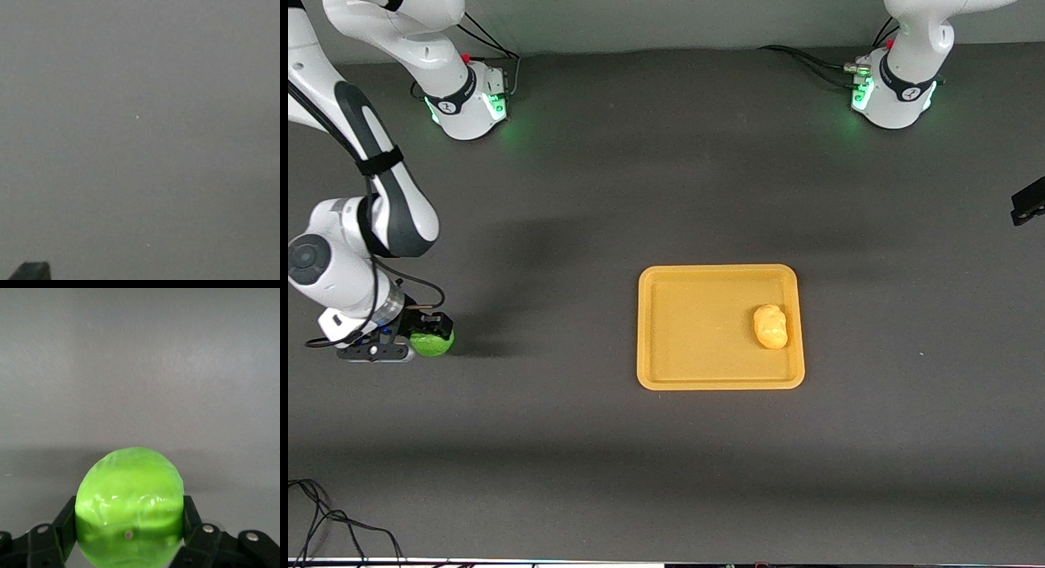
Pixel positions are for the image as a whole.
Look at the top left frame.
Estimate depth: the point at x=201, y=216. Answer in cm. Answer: 61.3
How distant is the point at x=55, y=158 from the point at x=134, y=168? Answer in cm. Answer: 8.5
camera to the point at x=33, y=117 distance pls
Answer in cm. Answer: 61.8
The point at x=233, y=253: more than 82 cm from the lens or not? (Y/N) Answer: N
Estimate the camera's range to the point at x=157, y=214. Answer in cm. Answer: 62.3
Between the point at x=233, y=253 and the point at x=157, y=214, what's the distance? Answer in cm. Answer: 9.4
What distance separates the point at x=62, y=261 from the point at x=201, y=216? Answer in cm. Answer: 16.8
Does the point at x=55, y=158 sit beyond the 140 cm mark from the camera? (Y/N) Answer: N
